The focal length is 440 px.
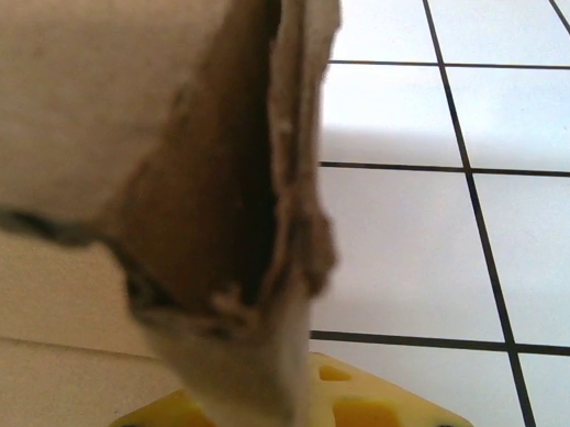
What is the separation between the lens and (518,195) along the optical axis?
0.227m

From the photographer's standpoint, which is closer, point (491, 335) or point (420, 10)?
point (491, 335)

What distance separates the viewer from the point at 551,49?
1.015 ft

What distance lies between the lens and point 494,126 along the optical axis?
0.853 ft

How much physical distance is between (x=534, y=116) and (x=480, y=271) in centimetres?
12.4

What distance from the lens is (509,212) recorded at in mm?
220

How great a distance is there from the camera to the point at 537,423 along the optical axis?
0.159 metres

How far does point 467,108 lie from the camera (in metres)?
0.271

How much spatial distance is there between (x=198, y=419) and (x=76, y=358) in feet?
0.423

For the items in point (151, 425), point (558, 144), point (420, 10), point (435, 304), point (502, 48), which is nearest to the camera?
point (151, 425)

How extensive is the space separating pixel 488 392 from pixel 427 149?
13.4 cm

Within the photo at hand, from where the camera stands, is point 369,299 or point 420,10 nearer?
point 369,299

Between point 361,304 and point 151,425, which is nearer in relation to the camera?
point 151,425

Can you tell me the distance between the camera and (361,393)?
72 mm

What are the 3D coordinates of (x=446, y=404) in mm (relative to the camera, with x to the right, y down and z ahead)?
(61, 72, 163)

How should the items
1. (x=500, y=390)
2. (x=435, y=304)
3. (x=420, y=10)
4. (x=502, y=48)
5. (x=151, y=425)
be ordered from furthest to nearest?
(x=420, y=10)
(x=502, y=48)
(x=435, y=304)
(x=500, y=390)
(x=151, y=425)

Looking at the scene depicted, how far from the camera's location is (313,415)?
6.5cm

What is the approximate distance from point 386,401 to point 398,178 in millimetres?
179

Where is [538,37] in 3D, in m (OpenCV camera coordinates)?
(0.184, -0.128, 0.319)

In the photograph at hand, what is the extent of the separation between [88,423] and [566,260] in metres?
0.217

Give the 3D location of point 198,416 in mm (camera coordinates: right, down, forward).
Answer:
(-14, 33, 69)

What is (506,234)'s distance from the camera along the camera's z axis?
21.2 centimetres
